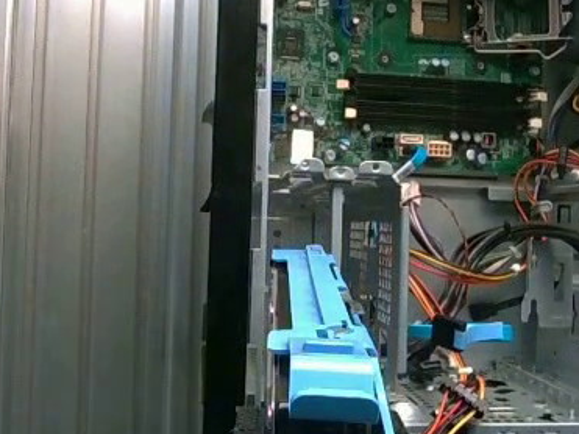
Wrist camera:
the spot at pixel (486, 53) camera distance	471 millimetres.
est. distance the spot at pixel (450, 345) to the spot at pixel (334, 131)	216 millimetres.
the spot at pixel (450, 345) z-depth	279 millimetres.
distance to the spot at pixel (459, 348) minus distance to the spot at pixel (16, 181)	-165 millimetres.
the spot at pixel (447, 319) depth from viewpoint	283 millimetres.
